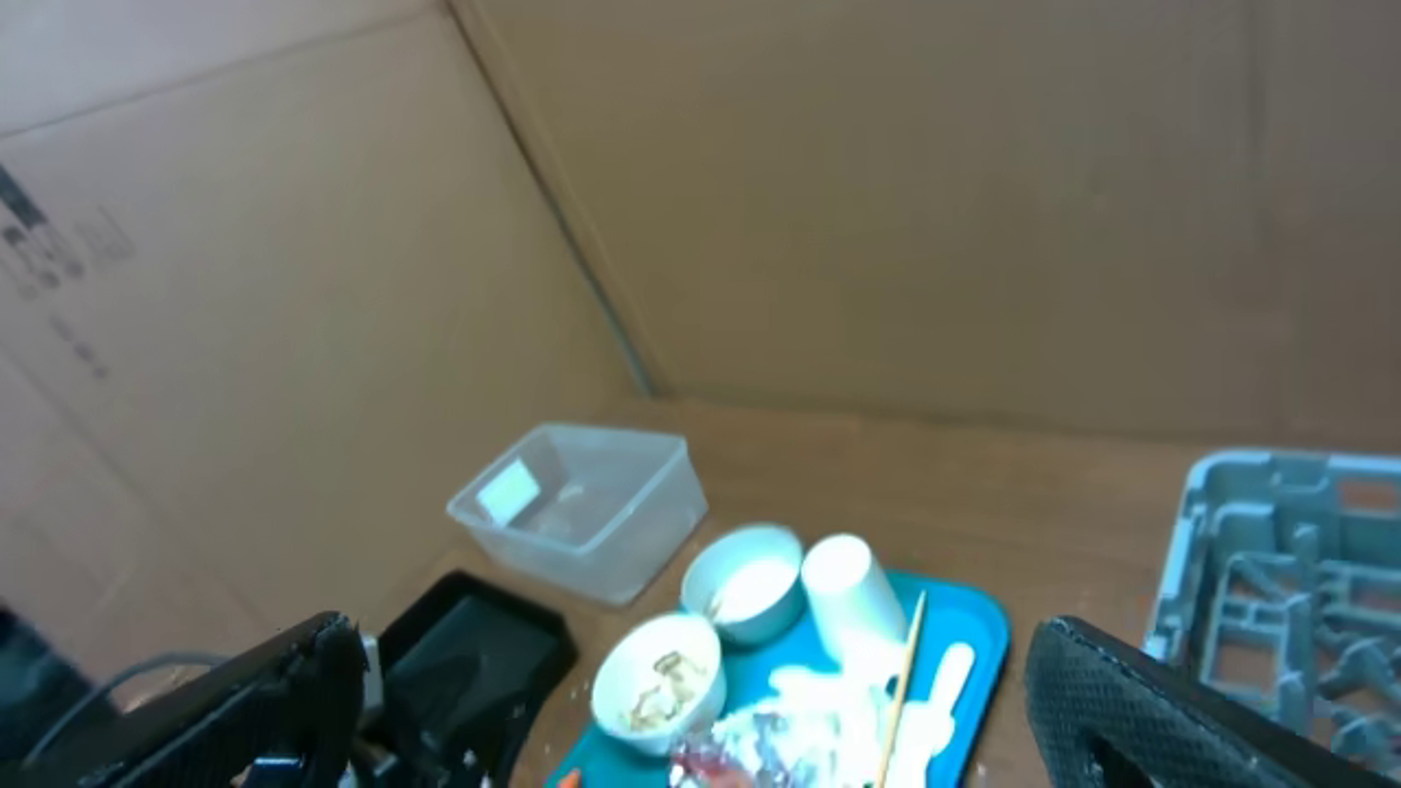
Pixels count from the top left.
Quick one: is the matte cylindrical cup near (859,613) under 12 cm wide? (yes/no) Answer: Yes.
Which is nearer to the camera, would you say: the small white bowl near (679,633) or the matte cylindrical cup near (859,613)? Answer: The matte cylindrical cup.
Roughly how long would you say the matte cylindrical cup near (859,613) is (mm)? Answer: Approx. 112 mm.
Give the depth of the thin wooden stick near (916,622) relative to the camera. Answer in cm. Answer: Approx. 56.7 cm.
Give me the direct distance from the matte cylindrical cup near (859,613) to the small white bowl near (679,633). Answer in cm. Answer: Approx. 18.0 cm.
